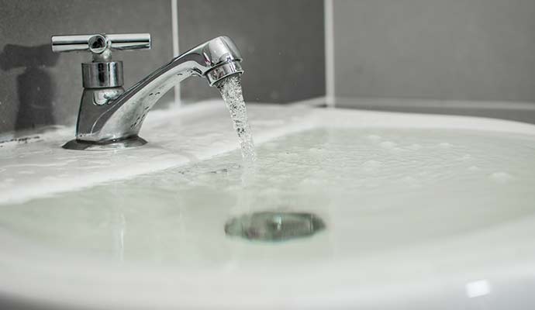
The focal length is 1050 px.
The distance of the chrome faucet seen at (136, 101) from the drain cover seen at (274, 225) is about 0.239 metres.
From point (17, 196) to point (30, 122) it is 0.194 metres.
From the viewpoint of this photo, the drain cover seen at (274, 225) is 0.616 metres away.
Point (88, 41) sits 0.805 metres from the camera.
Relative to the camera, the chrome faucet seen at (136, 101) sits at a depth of 0.814 metres.
